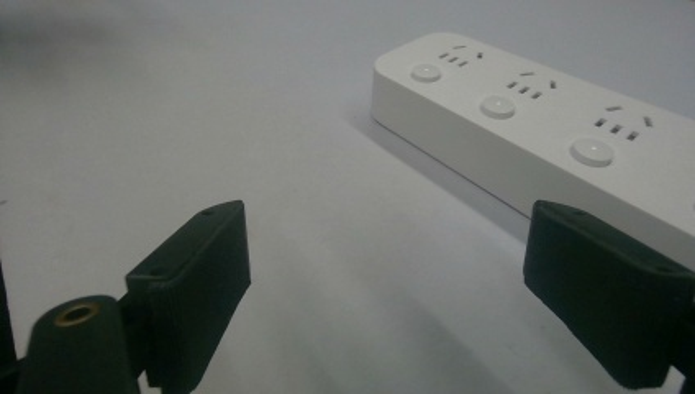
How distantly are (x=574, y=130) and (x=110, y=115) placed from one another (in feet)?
0.820

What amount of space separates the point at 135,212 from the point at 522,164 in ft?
0.561

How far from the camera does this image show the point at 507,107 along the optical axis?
15.3cm

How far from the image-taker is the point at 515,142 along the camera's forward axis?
0.141 metres

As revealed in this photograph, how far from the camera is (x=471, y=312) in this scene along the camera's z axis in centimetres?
12.7

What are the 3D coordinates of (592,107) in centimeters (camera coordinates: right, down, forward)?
(10.7, -3.9, 15.4)

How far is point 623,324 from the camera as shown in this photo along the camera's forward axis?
0.067m

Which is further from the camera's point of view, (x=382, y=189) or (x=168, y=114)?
(x=168, y=114)

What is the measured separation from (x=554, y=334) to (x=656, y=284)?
71 mm

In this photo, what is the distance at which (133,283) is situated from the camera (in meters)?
0.061

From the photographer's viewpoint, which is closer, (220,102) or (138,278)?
(138,278)

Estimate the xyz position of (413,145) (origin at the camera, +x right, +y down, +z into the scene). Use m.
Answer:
(0.035, -0.027, 0.187)

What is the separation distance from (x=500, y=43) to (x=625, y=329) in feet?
0.824

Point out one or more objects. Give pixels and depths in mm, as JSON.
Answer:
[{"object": "power strip", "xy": [543, 123], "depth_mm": 148}]

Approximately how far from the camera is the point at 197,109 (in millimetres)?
220

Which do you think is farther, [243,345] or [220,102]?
[220,102]

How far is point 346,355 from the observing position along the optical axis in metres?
0.119

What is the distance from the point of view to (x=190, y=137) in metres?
0.200
